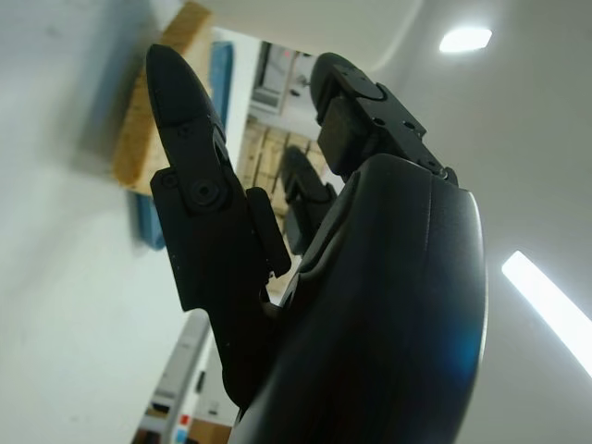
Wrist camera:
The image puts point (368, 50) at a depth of 22.2 centimetres.
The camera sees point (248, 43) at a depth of 51.1 centimetres.
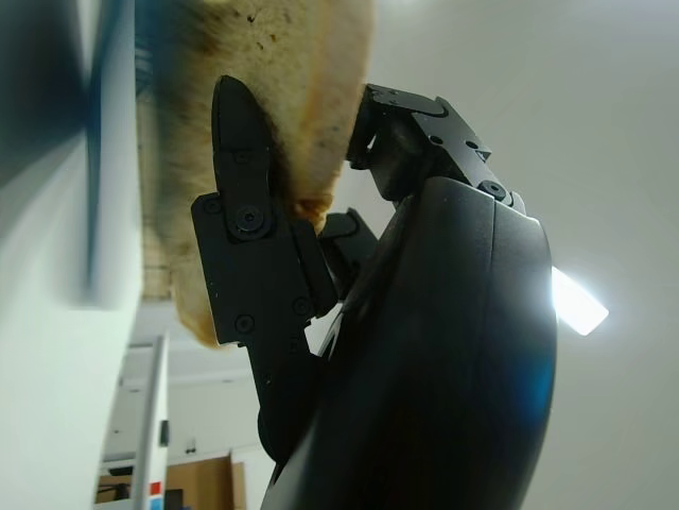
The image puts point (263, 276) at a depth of 7.7 centimetres.
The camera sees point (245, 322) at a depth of 7.4 centimetres.
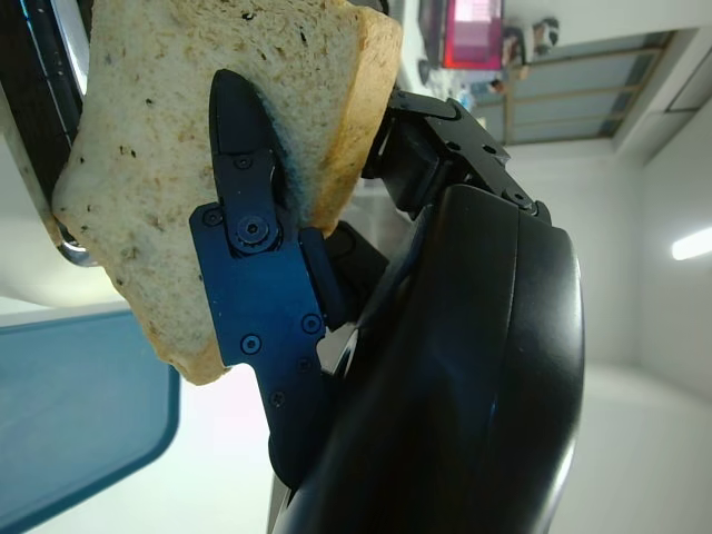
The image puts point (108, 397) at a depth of 32.7 centimetres.
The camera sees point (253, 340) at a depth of 7.3 centimetres.
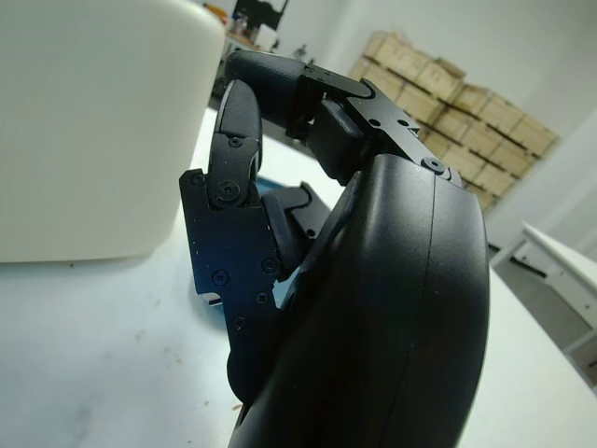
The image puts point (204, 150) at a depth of 38.9 centimetres.
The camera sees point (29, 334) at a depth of 14.7 centimetres.
